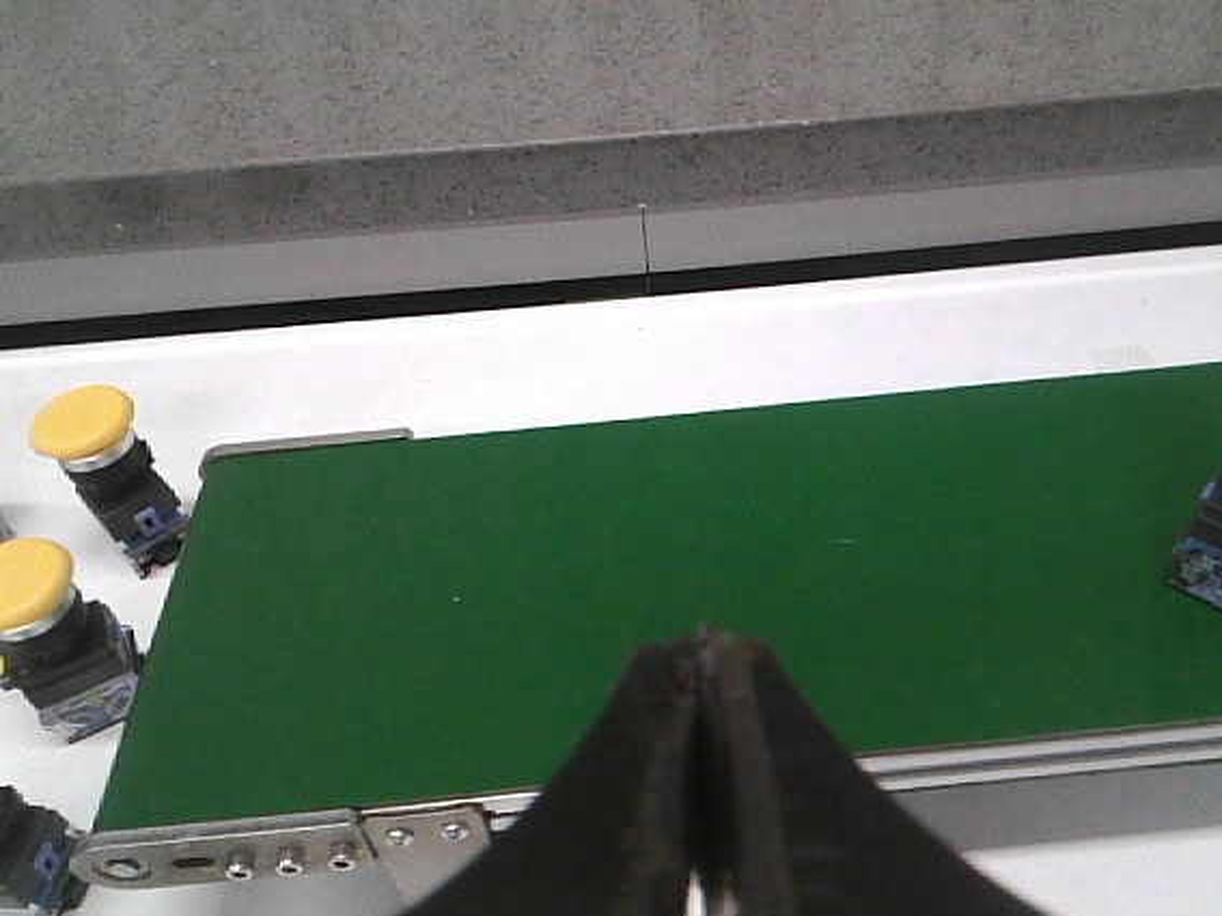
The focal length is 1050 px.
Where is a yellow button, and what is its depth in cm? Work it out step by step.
Pixel: (82, 421)
Endpoints: (33, 423), (130, 423)
Span in pixels = 130 - 33 = 97 px
True span ≈ 3.6 cm
Distance from the camera = focal length × true span / span in pixels = 1050 × 3.6 / 97 = 39.0 cm
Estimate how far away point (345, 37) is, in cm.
57.8
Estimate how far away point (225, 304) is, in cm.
56.2
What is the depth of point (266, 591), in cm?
35.6
